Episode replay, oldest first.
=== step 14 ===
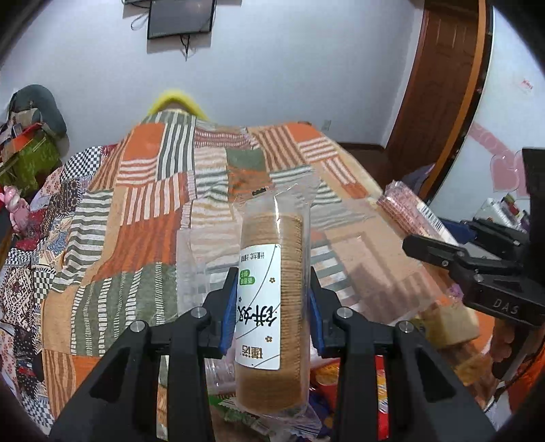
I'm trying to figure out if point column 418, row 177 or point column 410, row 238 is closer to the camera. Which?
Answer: point column 410, row 238
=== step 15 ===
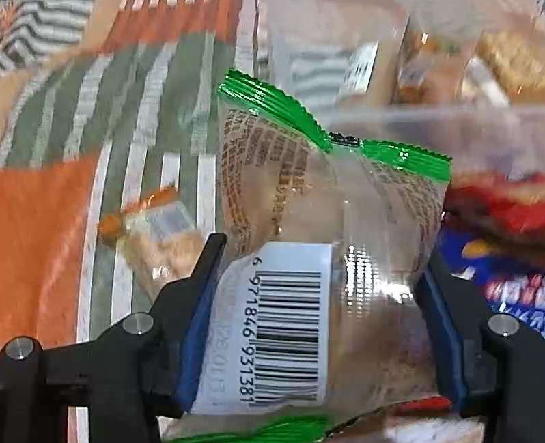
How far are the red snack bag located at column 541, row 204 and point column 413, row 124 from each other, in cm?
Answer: 7.3
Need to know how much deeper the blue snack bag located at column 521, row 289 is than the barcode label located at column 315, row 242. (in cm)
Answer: 5.4
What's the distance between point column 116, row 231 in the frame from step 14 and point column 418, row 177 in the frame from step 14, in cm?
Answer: 185.5
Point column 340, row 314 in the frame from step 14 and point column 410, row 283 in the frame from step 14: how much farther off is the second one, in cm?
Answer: 16.5
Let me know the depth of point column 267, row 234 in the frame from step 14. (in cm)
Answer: 9.9
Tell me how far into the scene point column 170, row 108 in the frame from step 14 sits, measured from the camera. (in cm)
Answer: 111.8
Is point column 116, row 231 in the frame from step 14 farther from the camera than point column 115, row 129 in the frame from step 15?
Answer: yes
